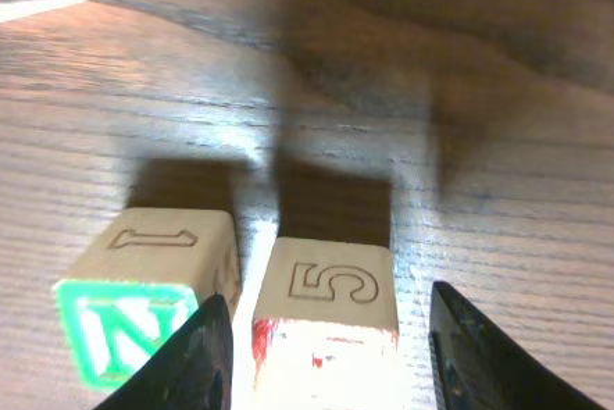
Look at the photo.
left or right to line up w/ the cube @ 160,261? left
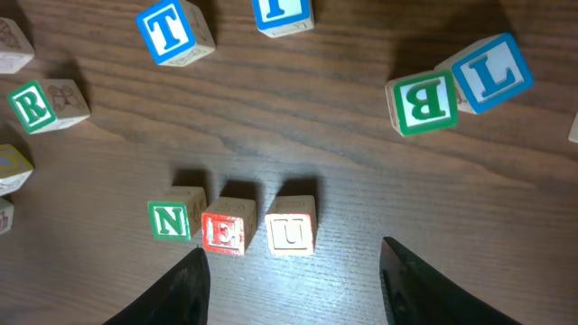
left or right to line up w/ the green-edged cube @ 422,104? right
